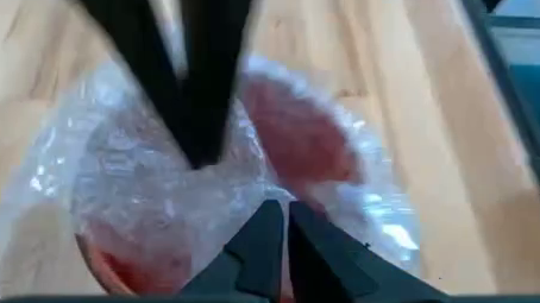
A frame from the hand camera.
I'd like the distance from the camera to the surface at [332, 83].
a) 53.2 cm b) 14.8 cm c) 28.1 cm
c
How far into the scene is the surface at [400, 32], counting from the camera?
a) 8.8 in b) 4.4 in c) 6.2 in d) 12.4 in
d
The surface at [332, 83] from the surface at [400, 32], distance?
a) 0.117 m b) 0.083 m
b
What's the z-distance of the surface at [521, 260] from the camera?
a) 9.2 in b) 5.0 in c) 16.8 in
a
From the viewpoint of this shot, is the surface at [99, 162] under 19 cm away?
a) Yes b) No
a
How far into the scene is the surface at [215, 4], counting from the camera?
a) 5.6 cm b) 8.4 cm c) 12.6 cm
b
